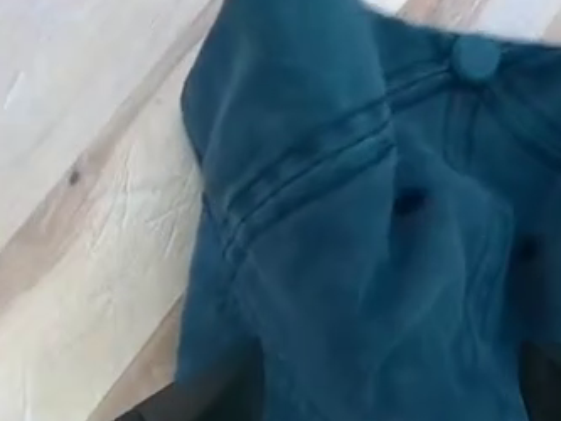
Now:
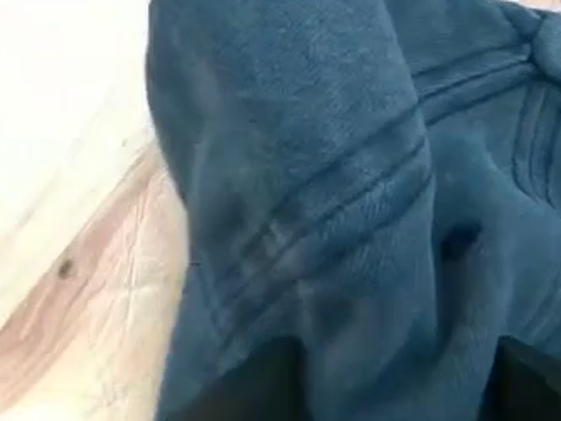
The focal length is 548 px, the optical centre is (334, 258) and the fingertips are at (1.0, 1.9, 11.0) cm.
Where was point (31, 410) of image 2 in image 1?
[46, 291]
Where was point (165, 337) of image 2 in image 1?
[156, 236]
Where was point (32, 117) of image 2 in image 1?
[48, 60]
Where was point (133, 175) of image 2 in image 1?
[128, 106]
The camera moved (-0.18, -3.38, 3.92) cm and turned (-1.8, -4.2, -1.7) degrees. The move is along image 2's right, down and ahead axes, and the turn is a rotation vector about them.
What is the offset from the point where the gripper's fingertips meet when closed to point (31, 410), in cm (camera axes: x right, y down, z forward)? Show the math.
Same point in image 1: (46, 291)
Lens distortion: small
With the camera's turn undone = (46, 291) rotated by (1.8, 4.2, 1.7) degrees = (95, 265)
Disparity in y = 265 - 410 = -145 px
Pixels from centre = 265 - 258 = 7 px
Depth = (focal length * move down - pixels from centre * move ahead) / disparity = (548 * (-3.38) - 7 * 3.92) / (-145) = (-1852.24 - 27.44) / (-145) = -1879.68 / (-145) = 13.0 cm
Right of the camera = (x - centre x) * depth / focal length = (31 - 334) * 13.0 / 548 = -7.2 cm
Down from the camera = (y - centre y) * depth / focal length = (410 - 258) * 13.0 / 548 = 3.6 cm
Offset = (right, down, depth) - fingertips = (-7.2, 3.6, 13.0) - (1.0, 1.9, 11.0) = (-8.2, 1.7, 2.0) cm
Would the fingertips close on that exact spot? no
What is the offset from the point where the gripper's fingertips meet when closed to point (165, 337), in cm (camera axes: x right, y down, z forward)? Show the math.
Same point in image 1: (156, 236)
Lens distortion: small
With the camera's turn undone = (156, 236) rotated by (1.8, 4.2, 1.7) degrees = (200, 215)
Disparity in y = 215 - 337 = -122 px
Pixels from centre = 215 - 258 = -43 px
Depth = (focal length * move down - pixels from centre * move ahead) / disparity = (548 * (-3.38) - (-43) * 3.92) / (-122) = (-1852.24 - (-168.56)) / (-122) = -1683.68 / (-122) = 13.8 cm
Right of the camera = (x - centre x) * depth / focal length = (165 - 334) * 13.8 / 548 = -4.3 cm
Down from the camera = (y - centre y) * depth / focal length = (337 - 258) * 13.8 / 548 = 2.0 cm
Offset = (right, down, depth) - fingertips = (-4.3, 2.0, 13.8) - (1.0, 1.9, 11.0) = (-5.3, 0.1, 2.8) cm
Would the fingertips close on that exact spot? no
